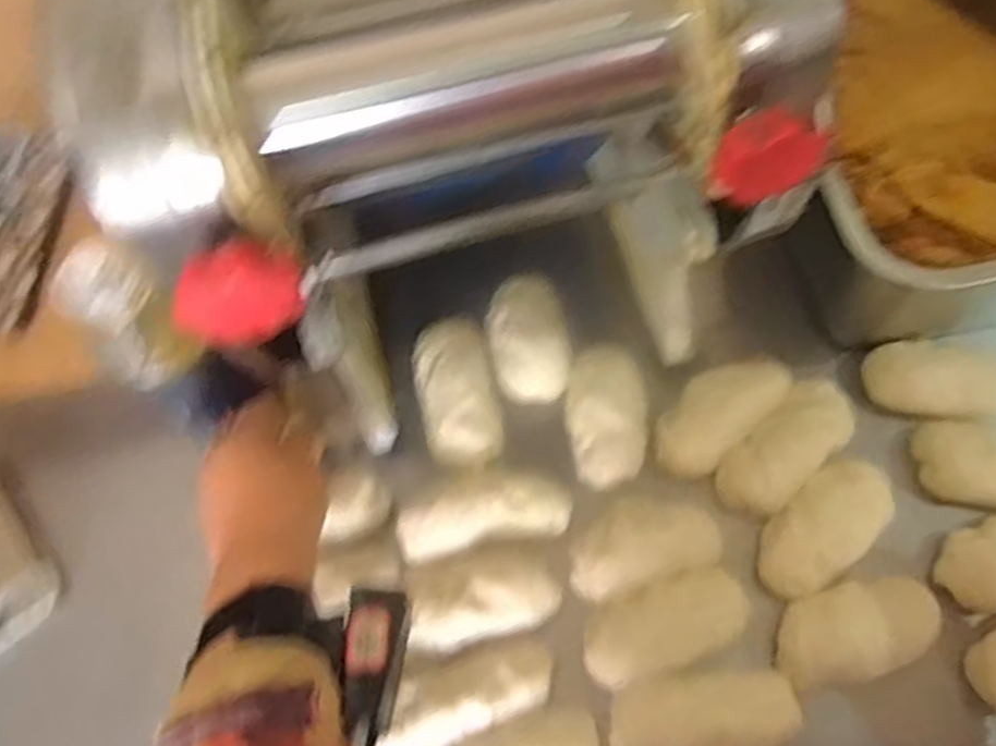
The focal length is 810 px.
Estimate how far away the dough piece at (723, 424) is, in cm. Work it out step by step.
Opposite edges: (663, 468), (772, 359)
Real size ≈ 10.9 cm
Size in the image = √((772 - 663)² + (468 - 359)²) = 154 px
Distance from the camera = focal length × real size / size in the image = 810 × 10.9 / 154 = 57.3 cm
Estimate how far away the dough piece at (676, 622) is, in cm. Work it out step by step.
Opposite edges: (584, 657), (747, 596)
Real size ≈ 10.9 cm
Size in the image = √((747 - 584)² + (657 - 596)²) = 174 px
Distance from the camera = focal length × real size / size in the image = 810 × 10.9 / 174 = 50.7 cm
